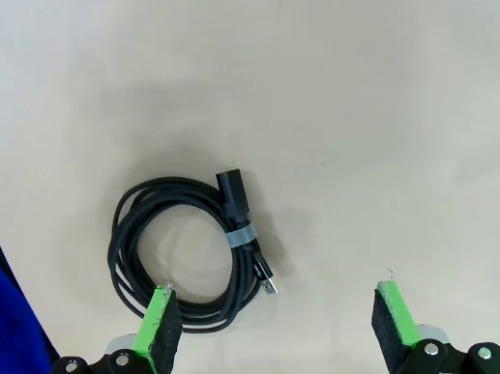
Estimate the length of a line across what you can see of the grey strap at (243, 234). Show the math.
Physical size: about 2.0 cm
Opposite edges: (228, 241), (255, 230)
Apparent size = sqrt((255 - 228)^2 + (241 - 230)^2) = 29 px
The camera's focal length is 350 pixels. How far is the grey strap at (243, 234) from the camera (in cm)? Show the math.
Depth = focal length * physical size / apparent size = 350 * 2.0 / 29 = 24.1 cm
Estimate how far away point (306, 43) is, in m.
0.215
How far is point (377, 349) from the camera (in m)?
0.269
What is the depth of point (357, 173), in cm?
23.3
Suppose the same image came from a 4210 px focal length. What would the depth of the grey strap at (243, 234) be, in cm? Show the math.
Depth = focal length * physical size / apparent size = 4210 * 2.0 / 29 = 290.3 cm
